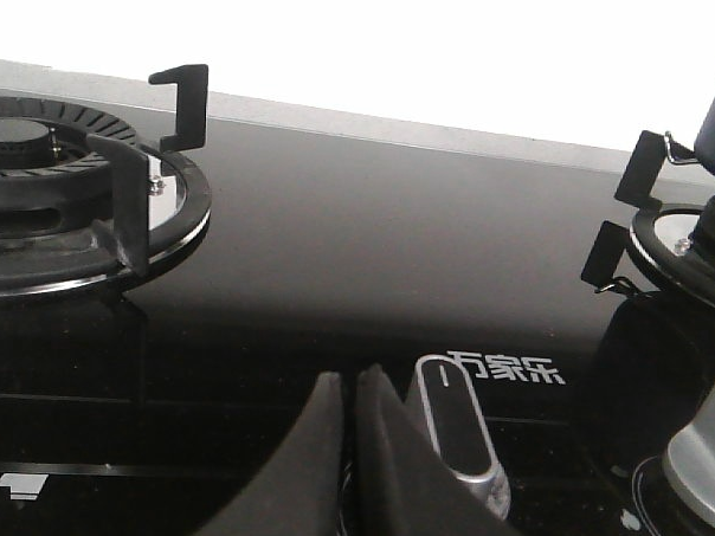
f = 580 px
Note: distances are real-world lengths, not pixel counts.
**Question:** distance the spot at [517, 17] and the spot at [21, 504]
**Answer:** approximately 51.2 cm

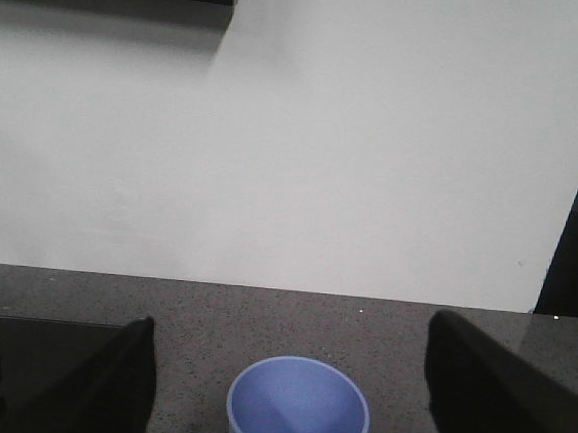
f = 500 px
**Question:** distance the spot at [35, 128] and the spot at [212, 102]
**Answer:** approximately 18.0 cm

